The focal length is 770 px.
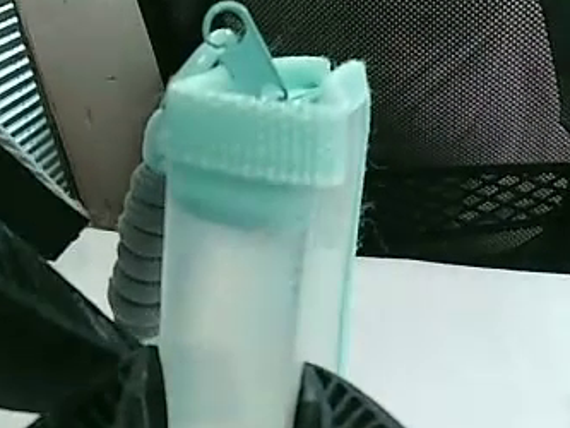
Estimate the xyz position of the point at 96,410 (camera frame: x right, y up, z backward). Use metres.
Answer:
(-0.029, -0.030, -0.116)

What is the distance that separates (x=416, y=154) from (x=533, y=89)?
0.127 meters

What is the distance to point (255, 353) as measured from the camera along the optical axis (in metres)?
0.135

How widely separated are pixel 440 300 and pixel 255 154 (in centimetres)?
37.2

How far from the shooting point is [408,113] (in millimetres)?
779

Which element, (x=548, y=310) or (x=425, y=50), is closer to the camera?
(x=548, y=310)

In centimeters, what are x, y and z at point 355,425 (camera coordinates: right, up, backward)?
(1.1, -3.4, -12.1)

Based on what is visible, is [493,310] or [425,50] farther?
[425,50]

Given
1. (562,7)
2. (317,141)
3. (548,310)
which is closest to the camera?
(317,141)

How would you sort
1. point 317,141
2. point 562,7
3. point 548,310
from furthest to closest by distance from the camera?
point 562,7 → point 548,310 → point 317,141

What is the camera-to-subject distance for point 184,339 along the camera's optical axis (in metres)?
0.135

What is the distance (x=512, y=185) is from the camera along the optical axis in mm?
798

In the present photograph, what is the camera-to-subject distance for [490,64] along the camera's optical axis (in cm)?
73.3

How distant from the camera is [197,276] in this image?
0.131m

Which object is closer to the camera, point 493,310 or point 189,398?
point 189,398

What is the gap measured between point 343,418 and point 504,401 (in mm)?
298

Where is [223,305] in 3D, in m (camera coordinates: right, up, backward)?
(-0.011, -0.016, -0.132)

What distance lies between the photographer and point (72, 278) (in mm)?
508

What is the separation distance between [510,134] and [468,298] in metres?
0.336

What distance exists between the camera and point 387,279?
0.499m

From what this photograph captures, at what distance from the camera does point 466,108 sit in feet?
2.505

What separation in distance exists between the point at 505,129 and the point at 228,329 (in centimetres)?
68.0

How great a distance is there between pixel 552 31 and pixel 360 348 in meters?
0.397
